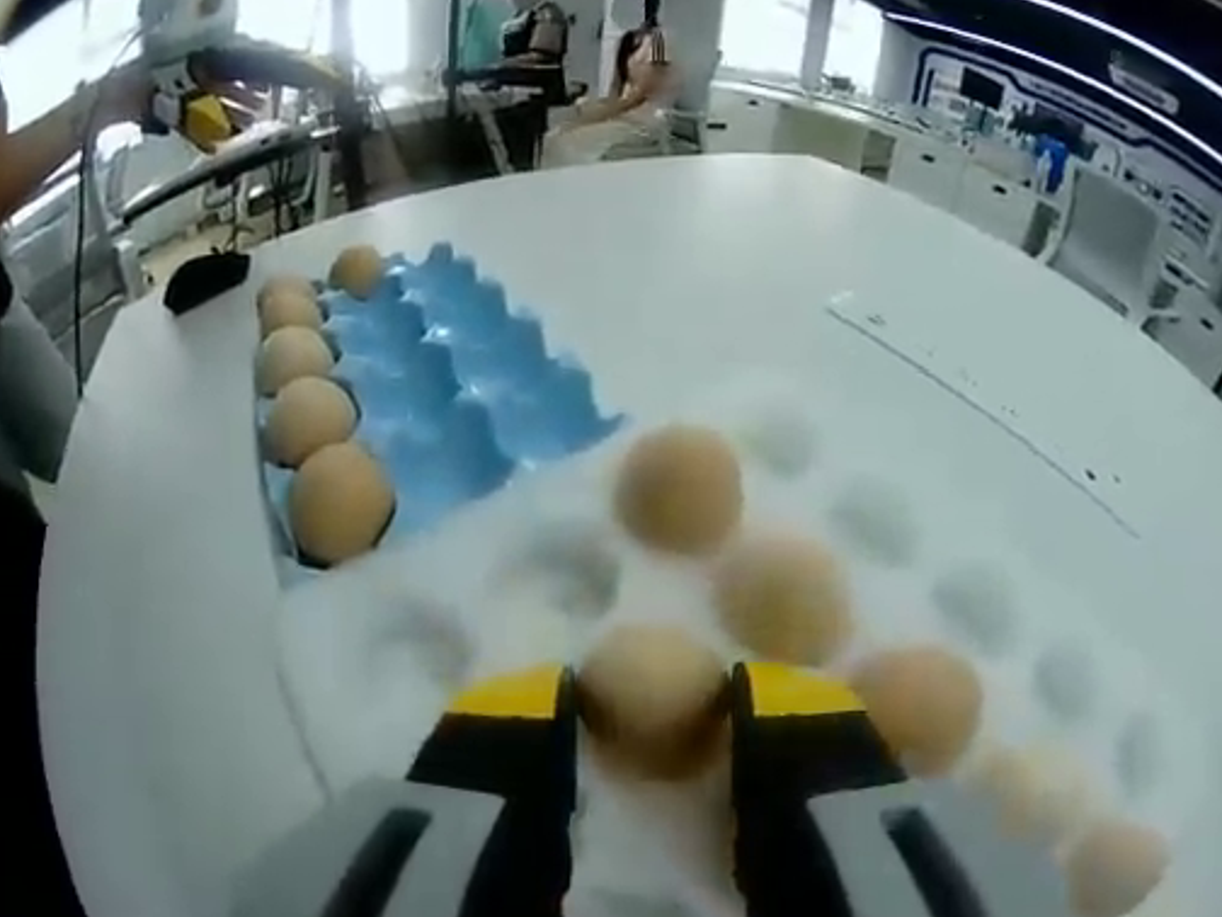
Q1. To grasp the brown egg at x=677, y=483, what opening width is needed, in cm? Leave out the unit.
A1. 4.2

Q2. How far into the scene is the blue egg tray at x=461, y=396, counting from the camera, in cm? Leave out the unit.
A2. 19.6

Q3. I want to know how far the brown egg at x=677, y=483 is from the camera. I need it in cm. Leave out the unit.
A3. 15.8

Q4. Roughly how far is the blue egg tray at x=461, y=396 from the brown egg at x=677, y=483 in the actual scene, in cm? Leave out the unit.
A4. 9.8

